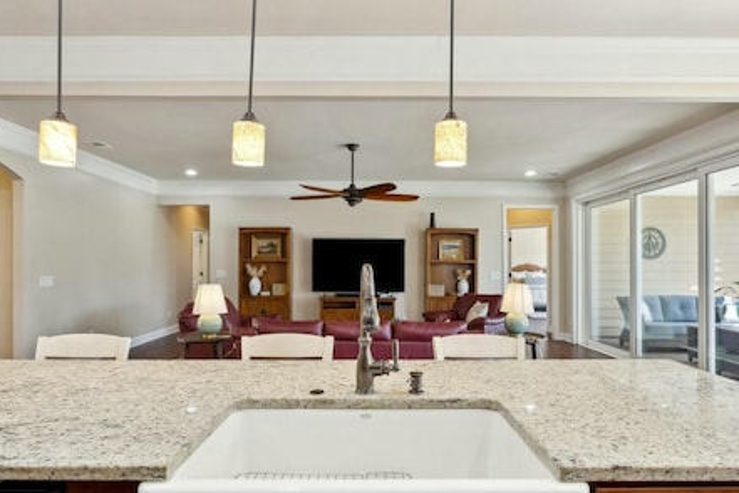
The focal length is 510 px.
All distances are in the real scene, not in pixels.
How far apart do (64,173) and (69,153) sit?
4.51m

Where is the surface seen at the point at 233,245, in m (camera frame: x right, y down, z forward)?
(-2.07, -0.01, 7.77)

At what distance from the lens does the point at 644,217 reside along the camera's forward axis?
590cm

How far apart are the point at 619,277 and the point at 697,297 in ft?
5.38

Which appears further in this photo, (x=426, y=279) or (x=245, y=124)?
(x=426, y=279)

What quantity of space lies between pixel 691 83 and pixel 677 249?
300 cm

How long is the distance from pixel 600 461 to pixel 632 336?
5742 millimetres

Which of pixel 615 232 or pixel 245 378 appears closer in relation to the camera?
pixel 245 378

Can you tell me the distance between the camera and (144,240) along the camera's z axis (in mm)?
7472

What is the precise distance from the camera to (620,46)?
289cm

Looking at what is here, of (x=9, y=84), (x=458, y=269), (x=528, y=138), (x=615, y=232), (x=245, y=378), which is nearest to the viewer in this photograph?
(x=245, y=378)

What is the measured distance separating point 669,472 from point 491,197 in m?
7.09

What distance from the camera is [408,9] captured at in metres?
2.57

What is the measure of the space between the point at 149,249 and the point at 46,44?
516 centimetres

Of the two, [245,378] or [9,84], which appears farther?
[9,84]

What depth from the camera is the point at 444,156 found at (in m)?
1.75

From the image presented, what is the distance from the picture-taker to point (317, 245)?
769 cm

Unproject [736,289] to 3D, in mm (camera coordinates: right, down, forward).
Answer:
(3206, 379, 4506)

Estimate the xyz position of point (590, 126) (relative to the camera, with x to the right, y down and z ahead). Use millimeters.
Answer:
(1979, -1068, 4655)

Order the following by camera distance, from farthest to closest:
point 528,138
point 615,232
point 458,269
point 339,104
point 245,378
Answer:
1. point 458,269
2. point 615,232
3. point 528,138
4. point 339,104
5. point 245,378

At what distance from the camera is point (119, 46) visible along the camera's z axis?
288 centimetres

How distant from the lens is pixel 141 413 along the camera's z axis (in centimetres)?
127

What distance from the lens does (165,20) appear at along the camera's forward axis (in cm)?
268
